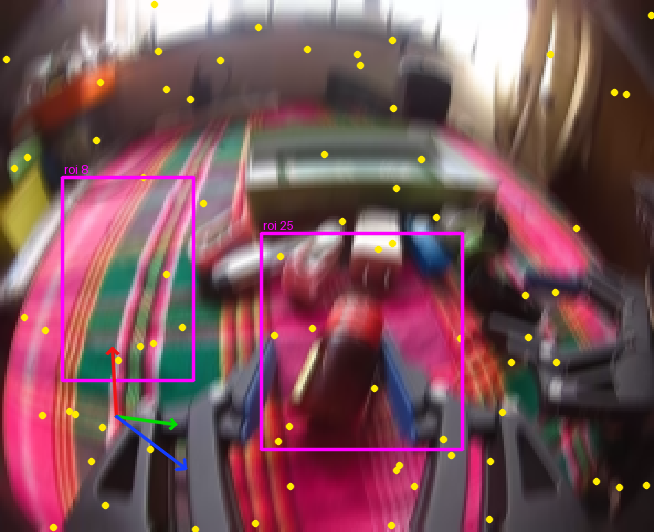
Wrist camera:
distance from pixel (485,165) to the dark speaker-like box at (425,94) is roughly 17.1 centimeters
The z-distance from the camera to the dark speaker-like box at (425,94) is 34.6 centimeters.
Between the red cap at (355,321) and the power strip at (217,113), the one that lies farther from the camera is the power strip.
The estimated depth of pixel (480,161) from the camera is 33.6 centimeters.
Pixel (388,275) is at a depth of 15.7 centimeters.
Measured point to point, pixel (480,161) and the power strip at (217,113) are 48.6 centimeters apart.
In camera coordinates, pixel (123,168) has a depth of 27.3 centimeters.
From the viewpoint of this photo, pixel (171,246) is 17.0 centimeters away.
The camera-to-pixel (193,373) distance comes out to 11.4 centimeters.
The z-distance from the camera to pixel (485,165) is 33.0 centimeters.
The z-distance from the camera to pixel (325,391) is 9.1 centimeters.
